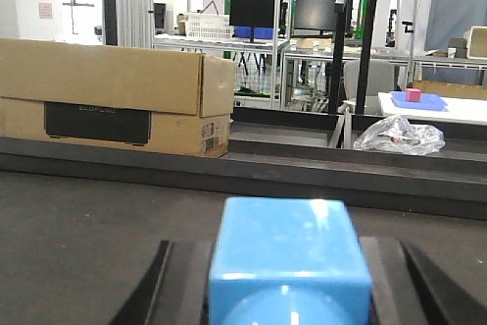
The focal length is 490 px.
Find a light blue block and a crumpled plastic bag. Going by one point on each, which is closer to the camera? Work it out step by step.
Light blue block: at (290, 223), depth ≈ 10.5 cm
Crumpled plastic bag: at (400, 134), depth ≈ 159.1 cm
Compare the depths: 10.5 < 159.1
Answer: light blue block
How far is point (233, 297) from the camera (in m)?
0.086
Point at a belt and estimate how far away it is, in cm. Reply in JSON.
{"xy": [78, 229], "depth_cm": 82.8}
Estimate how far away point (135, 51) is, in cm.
98.4
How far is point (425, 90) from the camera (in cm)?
276.6
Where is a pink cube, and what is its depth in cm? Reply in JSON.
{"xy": [413, 95], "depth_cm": 213.6}
